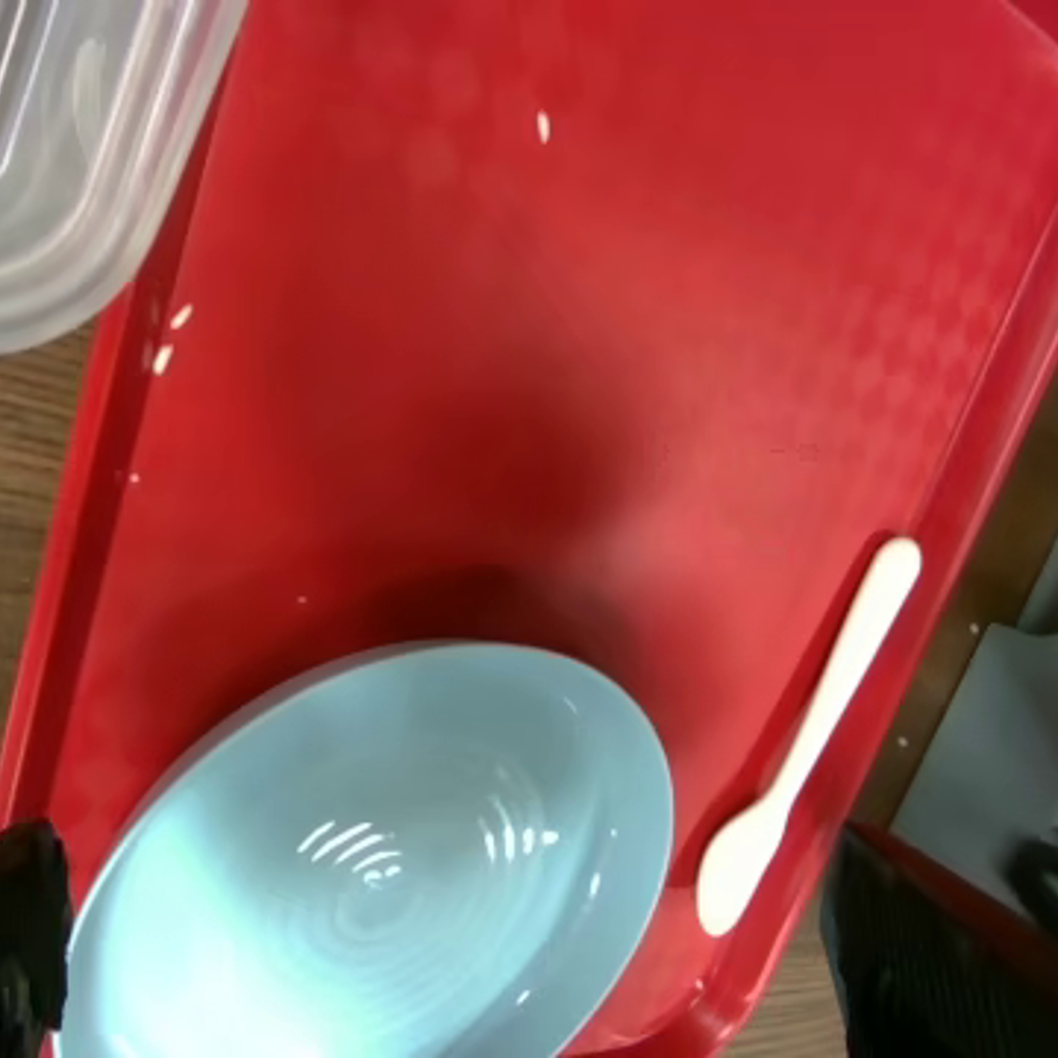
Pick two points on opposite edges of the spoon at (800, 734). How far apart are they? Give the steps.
Real span ≈ 15.7 cm
Opposite edges: (702, 926), (902, 539)
Apparent span = √((902 - 702)² + (926 - 539)²) = 436 px
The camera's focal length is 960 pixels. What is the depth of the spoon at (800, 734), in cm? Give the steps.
Depth = focal length × real span / apparent span = 960 × 15.7 / 436 = 34.6 cm
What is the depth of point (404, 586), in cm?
25.0
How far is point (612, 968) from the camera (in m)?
0.32
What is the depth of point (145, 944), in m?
0.25
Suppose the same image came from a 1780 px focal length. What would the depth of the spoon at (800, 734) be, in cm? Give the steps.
Depth = focal length × real span / apparent span = 1780 × 15.7 / 436 = 64.1 cm
